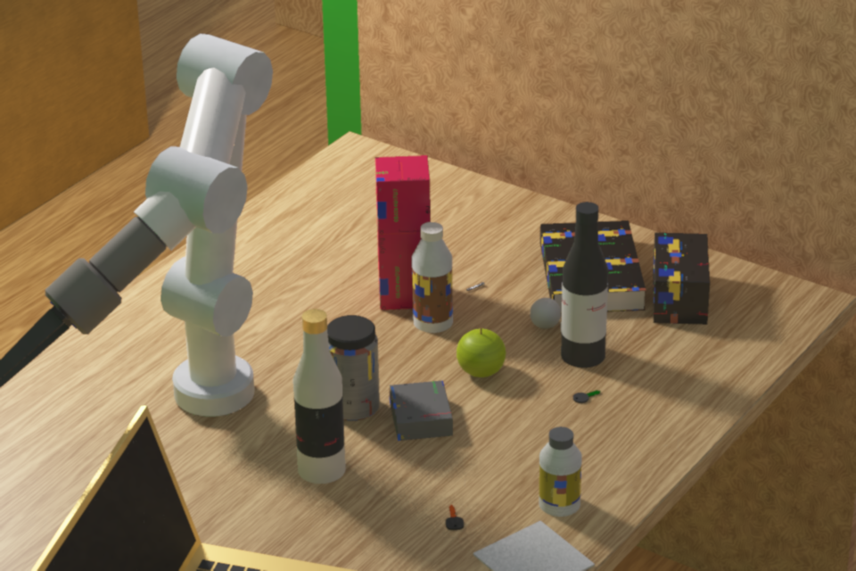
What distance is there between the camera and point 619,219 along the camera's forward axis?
344.2 centimetres

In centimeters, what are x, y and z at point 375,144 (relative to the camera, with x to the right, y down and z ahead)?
(-8.2, -22.1, 358.1)

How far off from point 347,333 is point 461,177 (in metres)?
0.642

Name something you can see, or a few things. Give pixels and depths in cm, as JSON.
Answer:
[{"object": "bottle", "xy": [560, 474], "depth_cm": 275.4}]

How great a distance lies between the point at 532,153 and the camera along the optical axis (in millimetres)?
3481

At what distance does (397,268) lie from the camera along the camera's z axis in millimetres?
3145

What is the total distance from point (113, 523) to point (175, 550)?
0.143 meters

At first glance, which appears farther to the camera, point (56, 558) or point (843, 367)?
point (843, 367)

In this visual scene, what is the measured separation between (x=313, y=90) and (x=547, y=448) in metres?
2.457

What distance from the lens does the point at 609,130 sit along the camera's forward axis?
11.073 ft

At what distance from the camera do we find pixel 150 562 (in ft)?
8.596

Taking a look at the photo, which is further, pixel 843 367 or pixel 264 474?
pixel 843 367

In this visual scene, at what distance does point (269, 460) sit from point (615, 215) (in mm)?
802

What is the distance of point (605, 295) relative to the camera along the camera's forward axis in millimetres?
3013

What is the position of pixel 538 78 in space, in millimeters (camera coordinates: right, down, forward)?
(164, -309, 3407)

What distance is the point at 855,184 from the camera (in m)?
3.167

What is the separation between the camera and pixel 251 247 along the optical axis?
3.326 m
